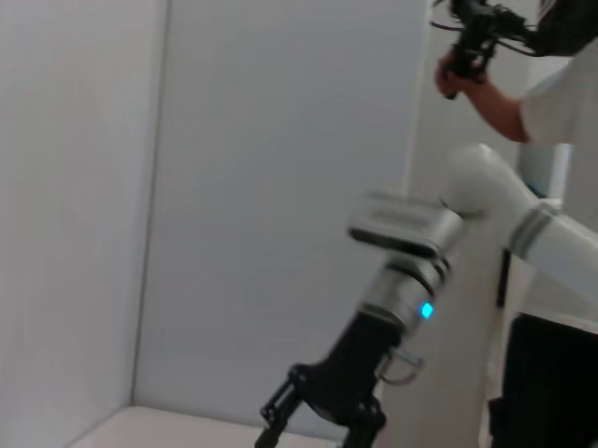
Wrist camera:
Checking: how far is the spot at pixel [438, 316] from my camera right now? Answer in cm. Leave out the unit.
172.8
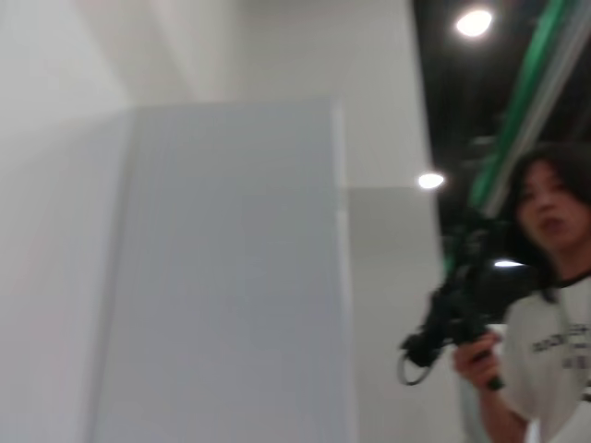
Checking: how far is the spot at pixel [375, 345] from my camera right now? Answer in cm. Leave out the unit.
190.7
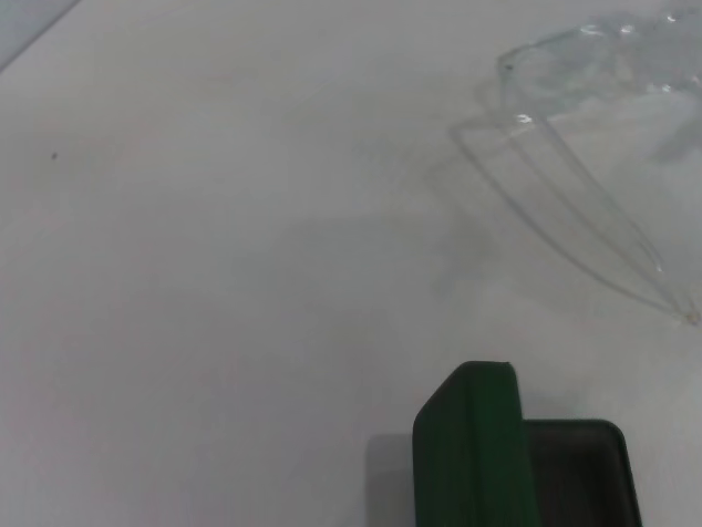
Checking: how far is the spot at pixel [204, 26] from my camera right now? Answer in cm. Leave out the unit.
40.9
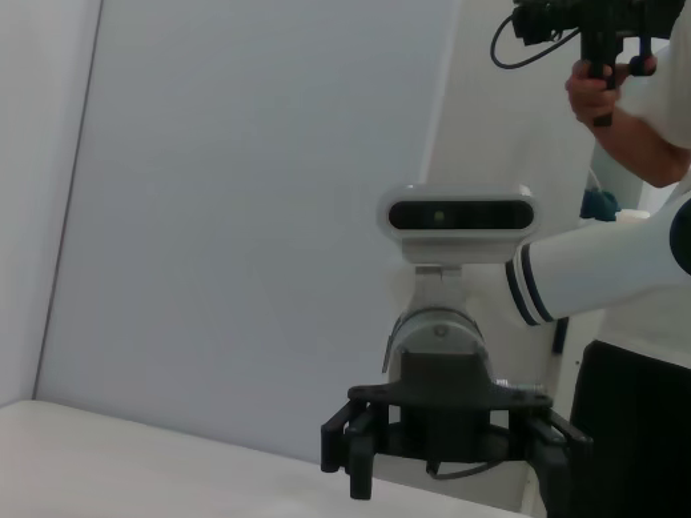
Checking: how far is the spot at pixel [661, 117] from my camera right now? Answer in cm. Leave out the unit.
115.8
